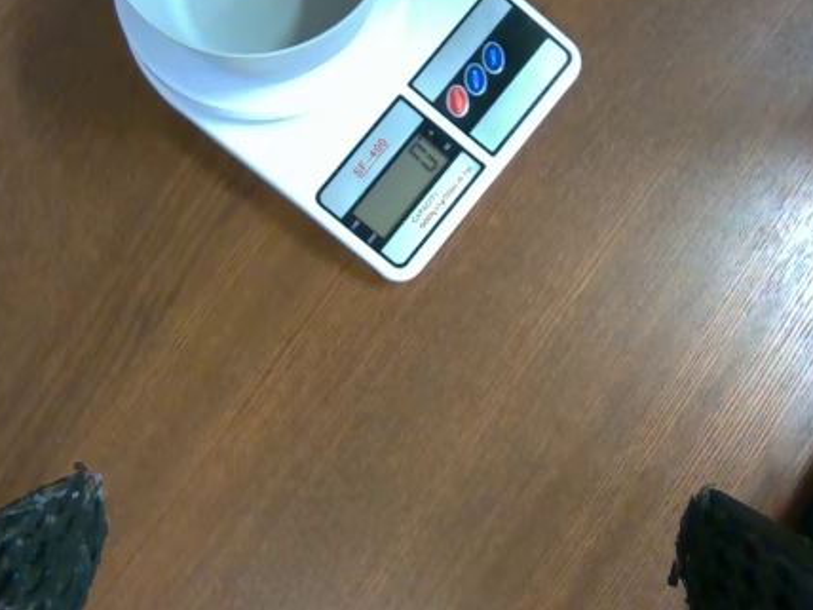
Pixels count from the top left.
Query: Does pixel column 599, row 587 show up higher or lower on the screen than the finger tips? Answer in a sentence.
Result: In the picture, pixel column 599, row 587 appears lower than the finger tips.
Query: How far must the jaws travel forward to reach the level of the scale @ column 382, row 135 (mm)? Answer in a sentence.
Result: In the pointing direction, the distance still to close between the jaws and the scale @ column 382, row 135 is 236 mm.
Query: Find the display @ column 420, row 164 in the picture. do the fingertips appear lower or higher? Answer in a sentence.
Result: The fingertips are lower in the picture.
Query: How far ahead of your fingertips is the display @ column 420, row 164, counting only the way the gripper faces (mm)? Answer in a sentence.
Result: The approach-axis offset between the TCP and the display @ column 420, row 164 is 231 mm.
